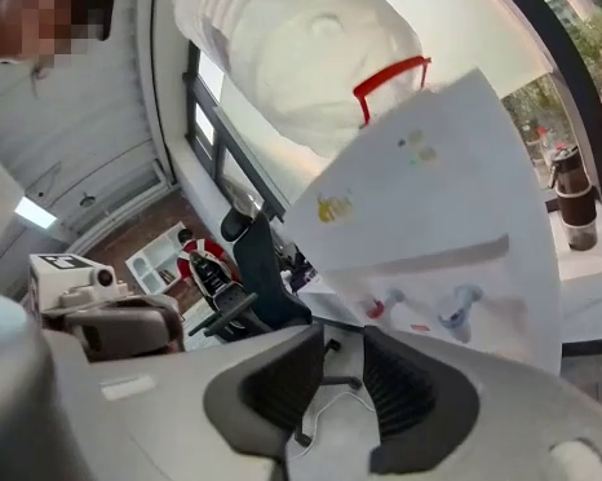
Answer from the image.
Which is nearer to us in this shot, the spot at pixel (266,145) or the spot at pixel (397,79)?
The spot at pixel (397,79)
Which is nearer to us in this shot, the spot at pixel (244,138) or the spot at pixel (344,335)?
The spot at pixel (344,335)
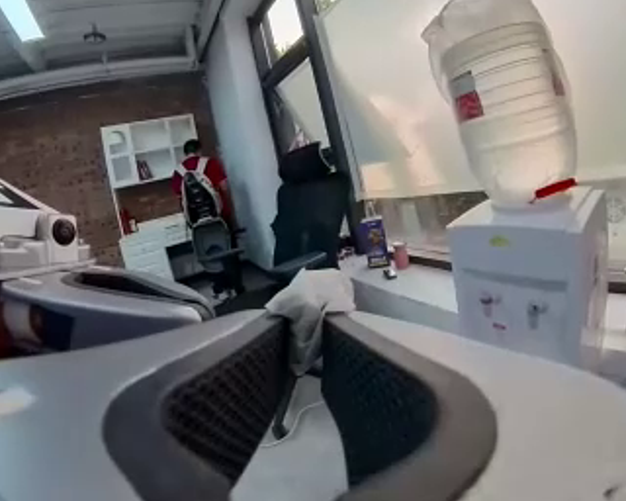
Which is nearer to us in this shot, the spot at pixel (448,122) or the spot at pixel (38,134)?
The spot at pixel (448,122)
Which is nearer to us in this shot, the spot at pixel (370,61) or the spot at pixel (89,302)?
The spot at pixel (89,302)
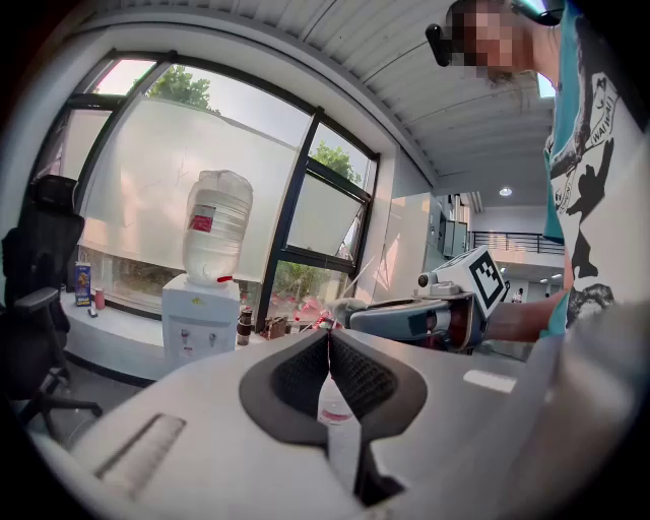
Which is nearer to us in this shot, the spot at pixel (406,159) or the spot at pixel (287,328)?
The spot at pixel (287,328)
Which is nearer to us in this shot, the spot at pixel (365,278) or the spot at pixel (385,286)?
The spot at pixel (385,286)
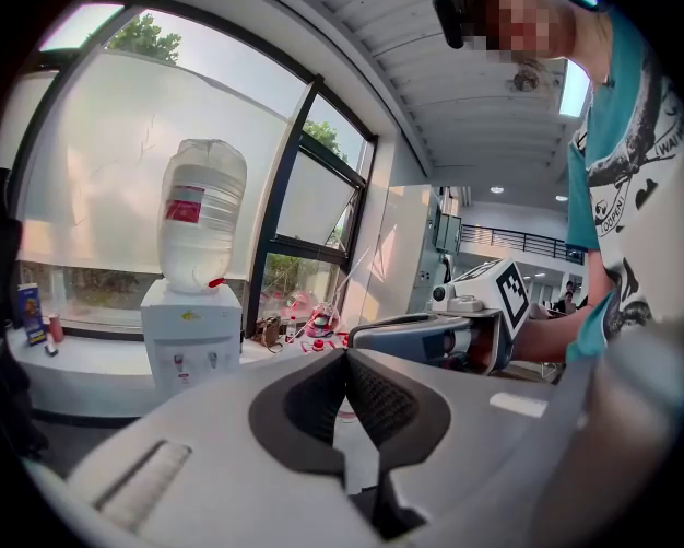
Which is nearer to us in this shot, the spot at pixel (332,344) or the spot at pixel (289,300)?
The spot at pixel (332,344)
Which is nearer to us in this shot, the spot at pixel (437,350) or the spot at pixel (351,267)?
The spot at pixel (437,350)
